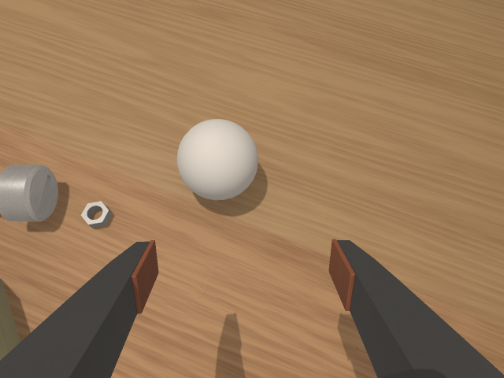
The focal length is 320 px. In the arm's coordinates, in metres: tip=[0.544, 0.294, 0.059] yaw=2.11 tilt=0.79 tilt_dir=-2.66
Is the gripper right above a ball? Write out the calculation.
Ball: pixel (217, 159)
Where the gripper would land if it went straight down: (234, 292)
Gap right in the image ≈ -0.013 m
Gap up in the image ≈ 0.072 m
Image right, in the arm's axes = (cos(yaw), sin(yaw)) = (cos(2.11), sin(2.11)) = (-0.513, 0.858)
Image up, in the arm's axes = (-sin(yaw), cos(yaw)) = (-0.858, -0.513)
Move = gap right × image right + gap up × image up = -0.013 × (-0.513, 0.858) + 0.072 × (-0.858, -0.513) = (-0.055, -0.048) m
Goal = tip + move = (0.544, 0.294) + (-0.055, -0.048) = (0.489, 0.246) m
Length of the move = √((-0.055)² + (-0.048)²) = 0.073 m
Lined up (within 0.02 m)? 0.073 ≥ 0.02, so no
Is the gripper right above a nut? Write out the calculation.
Nut: pixel (91, 209)
Where the gripper would land if it went straight down: (234, 292)
Gap right in the image ≈ -0.103 m
Gap up in the image ≈ 0.056 m
Image right, in the arm's axes = (cos(yaw), sin(yaw)) = (cos(2.11), sin(2.11)) = (-0.513, 0.858)
Image up, in the arm's axes = (-sin(yaw), cos(yaw)) = (-0.858, -0.513)
Move = gap right × image right + gap up × image up = -0.103 × (-0.513, 0.858) + 0.056 × (-0.858, -0.513) = (0.005, -0.117) m
Goal = tip + move = (0.544, 0.294) + (0.005, -0.117) = (0.549, 0.177) m
Length of the move = √(0.005² + (-0.117)²) = 0.117 m
Lined up (within 0.02 m)? 0.117 ≥ 0.02, so no
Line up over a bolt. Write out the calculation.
Bolt: pixel (27, 193)
Where the gripper would land if it went straight down: (234, 292)
Gap right in the image ≈ -0.129 m
Gap up in the image ≈ 0.055 m
Image right, in the arm's axes = (cos(yaw), sin(yaw)) = (cos(2.11), sin(2.11)) = (-0.513, 0.858)
Image up, in the arm's axes = (-sin(yaw), cos(yaw)) = (-0.858, -0.513)
Move = gap right × image right + gap up × image up = -0.129 × (-0.513, 0.858) + 0.055 × (-0.858, -0.513) = (0.019, -0.139) m
Goal = tip + move = (0.544, 0.294) + (0.019, -0.139) = (0.563, 0.155) m
Length of the move = √(0.019² + (-0.139)²) = 0.140 m
Lined up before moving (within 0.02 m)? 0.140 ≥ 0.02, so no
